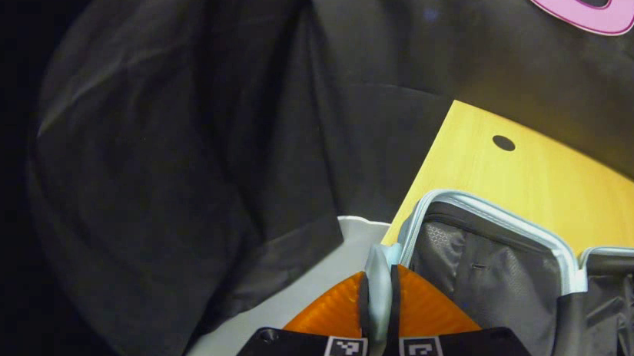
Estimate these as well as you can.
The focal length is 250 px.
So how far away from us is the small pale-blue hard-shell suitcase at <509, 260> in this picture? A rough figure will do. 20 centimetres
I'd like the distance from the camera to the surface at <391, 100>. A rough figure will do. 60 centimetres
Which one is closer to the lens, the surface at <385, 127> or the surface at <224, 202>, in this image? the surface at <224, 202>
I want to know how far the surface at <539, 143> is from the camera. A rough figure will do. 40 centimetres
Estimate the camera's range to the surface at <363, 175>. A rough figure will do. 85 centimetres
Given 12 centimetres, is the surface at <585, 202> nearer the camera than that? no
